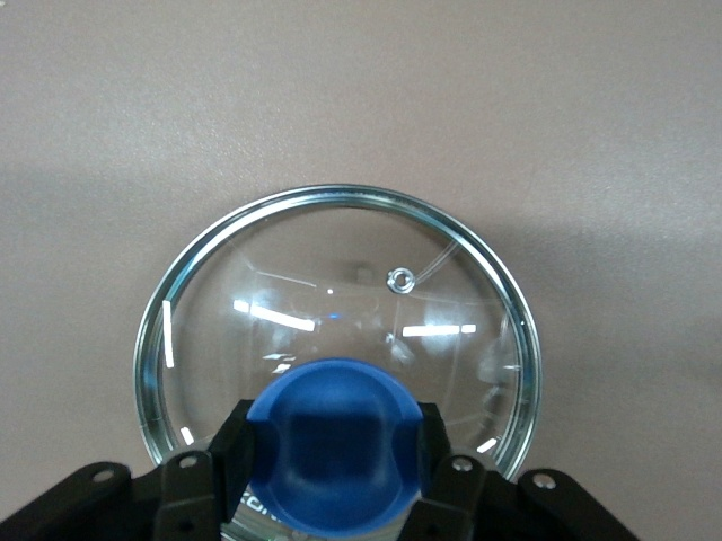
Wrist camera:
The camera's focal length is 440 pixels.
Check: the spot at (448,230) nearer than 10 centimetres to camera? (Y/N)
N
Judging from the image, how far is the spot at (640,250) from the spot at (153,179)? Roughly is fine. Say it as you would aloud.
Twenty-two centimetres
how far away is the spot at (153,179) from the camera in this shot
Roughly is fine. Say it as you would aloud.
Nineteen centimetres
Depth to the spot at (201,432), please. Roughly is fine. Say it as you would aloud.
Twenty centimetres
Measure how far the spot at (147,242) and the spot at (390,210) are from each other. Roughly is fine. Say it as you would aloud.
Eleven centimetres
